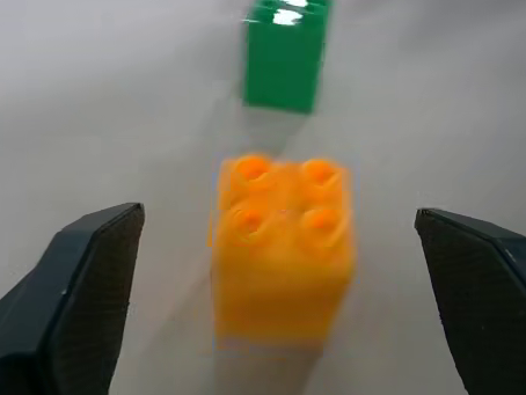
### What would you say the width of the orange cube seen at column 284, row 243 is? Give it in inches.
1.3 in

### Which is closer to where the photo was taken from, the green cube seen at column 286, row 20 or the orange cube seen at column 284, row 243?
The orange cube

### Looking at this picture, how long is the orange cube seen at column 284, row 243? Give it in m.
0.049 m

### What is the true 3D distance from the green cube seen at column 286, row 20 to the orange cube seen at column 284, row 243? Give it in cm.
10.2 cm

